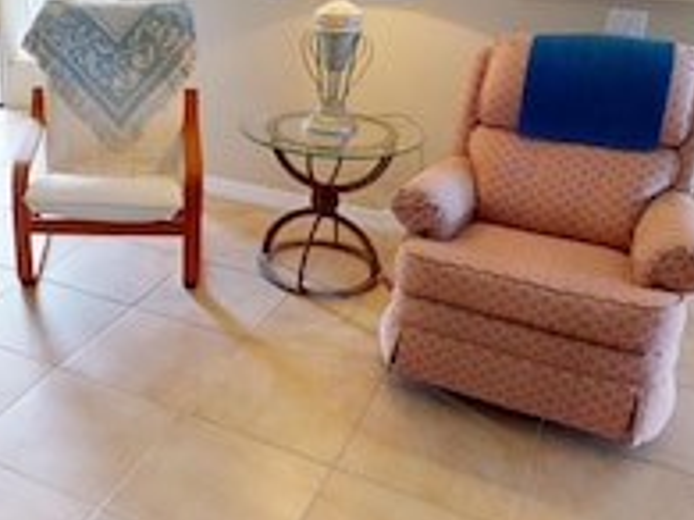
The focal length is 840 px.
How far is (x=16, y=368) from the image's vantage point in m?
2.41

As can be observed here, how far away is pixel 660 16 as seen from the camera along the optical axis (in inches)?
122

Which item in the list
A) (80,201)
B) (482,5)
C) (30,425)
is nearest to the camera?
(30,425)

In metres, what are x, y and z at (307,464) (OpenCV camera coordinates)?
(-0.13, 0.52, 2.23)

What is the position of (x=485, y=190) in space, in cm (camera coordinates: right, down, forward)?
(37, -22, 273)

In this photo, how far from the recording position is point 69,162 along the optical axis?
3.04 meters

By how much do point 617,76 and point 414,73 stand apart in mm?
912

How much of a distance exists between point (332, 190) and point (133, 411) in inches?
45.9

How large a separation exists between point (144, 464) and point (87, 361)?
1.68 feet

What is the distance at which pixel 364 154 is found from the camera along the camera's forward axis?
286 centimetres

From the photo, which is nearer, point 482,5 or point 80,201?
point 80,201

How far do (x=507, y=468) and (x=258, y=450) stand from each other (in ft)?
2.06

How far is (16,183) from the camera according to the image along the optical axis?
2.65 m

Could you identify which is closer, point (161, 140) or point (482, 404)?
point (482, 404)

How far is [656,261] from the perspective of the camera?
7.55 feet

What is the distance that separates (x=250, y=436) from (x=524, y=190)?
1.11 meters

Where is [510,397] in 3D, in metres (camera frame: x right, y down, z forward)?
(0.38, 0.35, 2.41)

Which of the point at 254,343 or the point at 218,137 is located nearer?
the point at 254,343

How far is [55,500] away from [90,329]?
0.80 metres

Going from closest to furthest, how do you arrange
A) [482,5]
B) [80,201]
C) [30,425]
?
[30,425]
[80,201]
[482,5]

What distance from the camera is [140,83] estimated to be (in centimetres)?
302

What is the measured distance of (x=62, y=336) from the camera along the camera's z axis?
2599 mm

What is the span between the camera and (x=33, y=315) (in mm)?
2694
